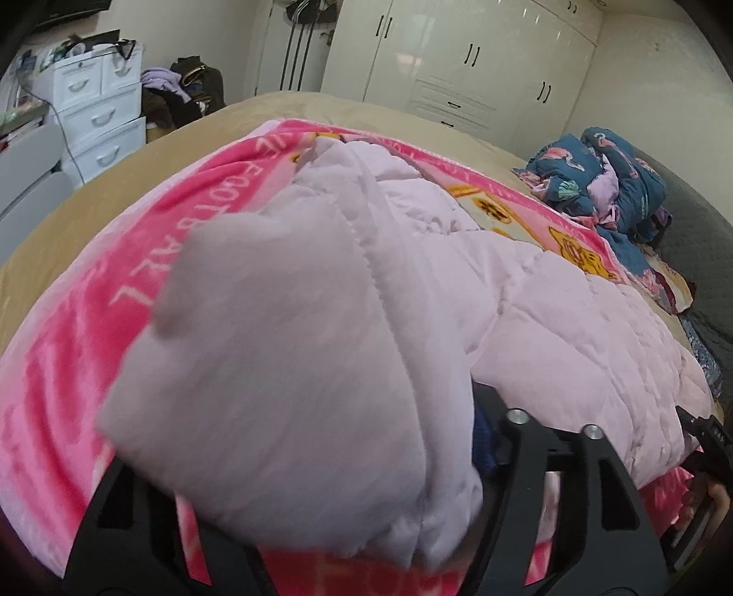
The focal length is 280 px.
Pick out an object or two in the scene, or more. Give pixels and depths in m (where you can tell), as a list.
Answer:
- bright pink cartoon-print fleece blanket (92, 321)
- tan bed (321, 106)
- pale pink quilted padded jacket (293, 349): 0.059 m

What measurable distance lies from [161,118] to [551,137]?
3.223 metres

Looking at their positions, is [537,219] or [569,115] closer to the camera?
[537,219]

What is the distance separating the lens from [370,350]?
0.066 m

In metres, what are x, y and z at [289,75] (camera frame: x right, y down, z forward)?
(-0.846, -2.373, 2.345)

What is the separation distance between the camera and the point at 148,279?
0.199 metres

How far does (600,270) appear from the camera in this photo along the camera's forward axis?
513mm

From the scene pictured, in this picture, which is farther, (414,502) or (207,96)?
(207,96)

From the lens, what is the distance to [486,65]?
1.731 metres

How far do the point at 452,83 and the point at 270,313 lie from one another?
2733mm

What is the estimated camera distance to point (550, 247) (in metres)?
0.517

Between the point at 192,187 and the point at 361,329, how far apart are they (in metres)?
0.365

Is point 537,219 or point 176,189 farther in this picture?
point 537,219

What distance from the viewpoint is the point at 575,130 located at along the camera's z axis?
186.3cm

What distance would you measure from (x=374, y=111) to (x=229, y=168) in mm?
1100

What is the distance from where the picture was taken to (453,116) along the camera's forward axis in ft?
7.032

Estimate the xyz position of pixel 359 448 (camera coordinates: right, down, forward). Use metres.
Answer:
(-0.002, 0.034, 0.055)

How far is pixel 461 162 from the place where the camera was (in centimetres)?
82.8
